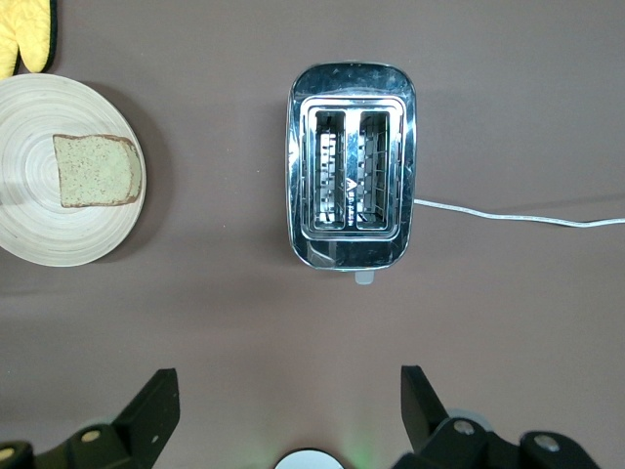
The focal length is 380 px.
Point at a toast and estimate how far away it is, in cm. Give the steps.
Pixel: (96, 171)
Edges: (96, 135), (99, 205)
Size in the image = sqrt((99 - 96)**2 + (205 - 135)**2) = 70 px
Real size ~ 11.0 cm
Distance from the camera = focal length * real size / size in the image = 380 * 11.0 / 70 = 59.7 cm
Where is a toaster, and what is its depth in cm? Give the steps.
Pixel: (352, 166)
Edges: (351, 63), (351, 271)
Size in the image = 271 - 63 = 208 px
Real size ~ 24.5 cm
Distance from the camera = focal length * real size / size in the image = 380 * 24.5 / 208 = 44.8 cm
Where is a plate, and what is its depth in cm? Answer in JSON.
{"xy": [30, 234], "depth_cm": 63.0}
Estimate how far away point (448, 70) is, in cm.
59.4
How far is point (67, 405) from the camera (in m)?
0.70
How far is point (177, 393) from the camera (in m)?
0.15
